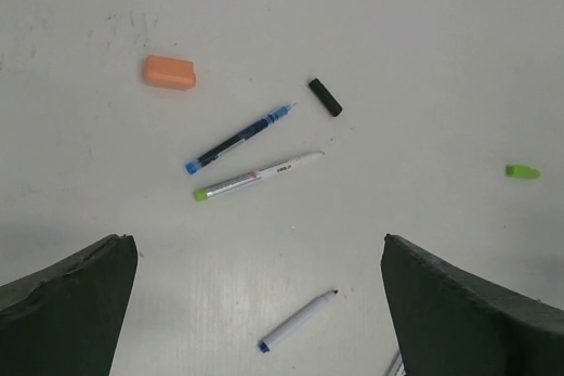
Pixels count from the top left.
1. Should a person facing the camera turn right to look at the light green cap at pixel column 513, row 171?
No
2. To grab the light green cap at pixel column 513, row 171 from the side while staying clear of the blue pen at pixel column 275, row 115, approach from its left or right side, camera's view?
Right
